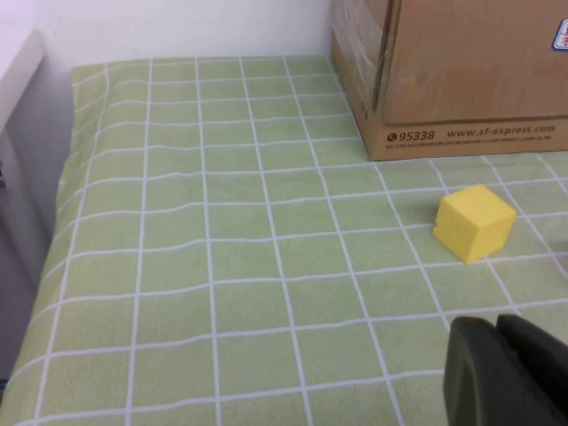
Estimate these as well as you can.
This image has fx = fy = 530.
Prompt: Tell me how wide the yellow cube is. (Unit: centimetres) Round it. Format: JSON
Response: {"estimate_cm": 6}

